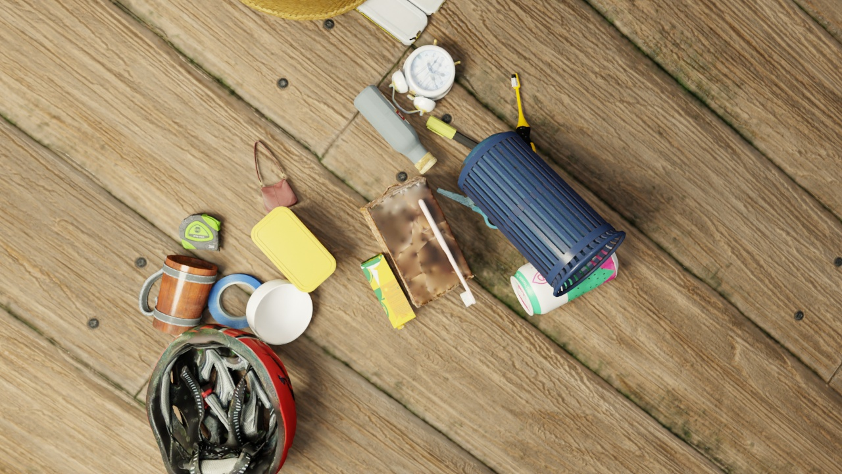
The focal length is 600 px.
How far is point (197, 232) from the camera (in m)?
0.961
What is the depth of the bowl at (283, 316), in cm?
97.5
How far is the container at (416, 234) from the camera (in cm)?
97.7
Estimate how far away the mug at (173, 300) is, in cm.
96.4
